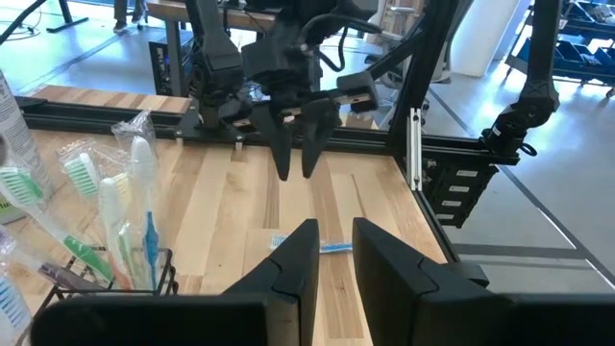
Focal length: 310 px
1. Does the surface at x=528, y=125 sit beyond the 1300mm mark from the camera?
No
2. From this vantage point, how far off is the surface at x=186, y=164?
524mm
3. Camera-wise, the surface at x=233, y=260 or the surface at x=426, y=71, which is closer?
The surface at x=233, y=260
4. How much more remote from the camera is the surface at x=149, y=77 than the surface at x=25, y=183?
2532mm
